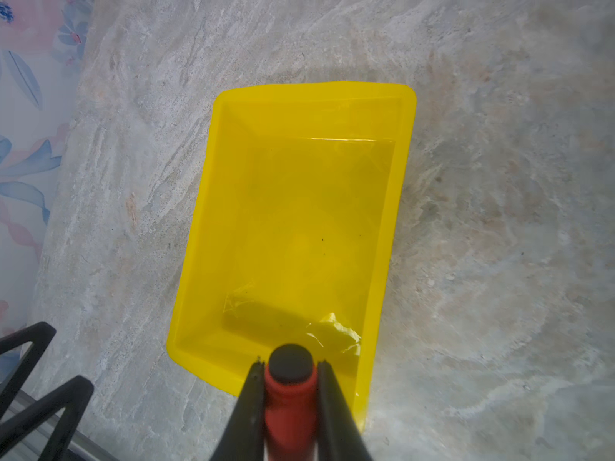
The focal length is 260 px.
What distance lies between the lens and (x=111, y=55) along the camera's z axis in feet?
1.36

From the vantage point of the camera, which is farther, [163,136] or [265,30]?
[163,136]

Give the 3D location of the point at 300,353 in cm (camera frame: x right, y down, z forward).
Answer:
(-0.3, 3.7, 8.3)

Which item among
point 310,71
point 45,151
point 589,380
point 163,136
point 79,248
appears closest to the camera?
point 589,380

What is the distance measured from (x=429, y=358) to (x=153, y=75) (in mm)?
496

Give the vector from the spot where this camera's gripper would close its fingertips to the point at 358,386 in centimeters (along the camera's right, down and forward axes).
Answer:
(4.3, 5.7, 9.8)

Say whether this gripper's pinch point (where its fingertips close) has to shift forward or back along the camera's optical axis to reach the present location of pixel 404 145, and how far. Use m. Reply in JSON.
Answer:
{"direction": "forward", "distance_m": 0.103}

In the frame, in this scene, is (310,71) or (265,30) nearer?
(310,71)

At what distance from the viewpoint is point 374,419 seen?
0.801 feet

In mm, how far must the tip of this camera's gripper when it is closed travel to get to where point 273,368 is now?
20

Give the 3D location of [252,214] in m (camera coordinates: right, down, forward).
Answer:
(-0.066, -0.017, 0.301)

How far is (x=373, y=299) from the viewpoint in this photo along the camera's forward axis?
0.20 meters

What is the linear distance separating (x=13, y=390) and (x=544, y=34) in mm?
525

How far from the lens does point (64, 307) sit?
0.39 metres

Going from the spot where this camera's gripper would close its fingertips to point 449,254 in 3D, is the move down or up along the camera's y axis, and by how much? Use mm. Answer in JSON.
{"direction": "up", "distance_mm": 30}

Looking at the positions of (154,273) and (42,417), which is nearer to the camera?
(42,417)

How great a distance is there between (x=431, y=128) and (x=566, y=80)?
104mm

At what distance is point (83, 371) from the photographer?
1.194 ft

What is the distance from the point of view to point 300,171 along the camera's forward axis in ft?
0.95

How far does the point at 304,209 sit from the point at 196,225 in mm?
112

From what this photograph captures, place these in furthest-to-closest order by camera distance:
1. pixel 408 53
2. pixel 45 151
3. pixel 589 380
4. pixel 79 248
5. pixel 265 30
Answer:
pixel 45 151
pixel 79 248
pixel 265 30
pixel 408 53
pixel 589 380

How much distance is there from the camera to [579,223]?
216 millimetres

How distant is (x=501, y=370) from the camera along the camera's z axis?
8.71 inches

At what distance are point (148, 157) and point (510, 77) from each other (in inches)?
17.01

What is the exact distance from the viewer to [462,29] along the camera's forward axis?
25.6cm

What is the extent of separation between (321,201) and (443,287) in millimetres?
138

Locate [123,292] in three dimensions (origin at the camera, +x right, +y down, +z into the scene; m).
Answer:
(-0.263, 0.082, 0.355)
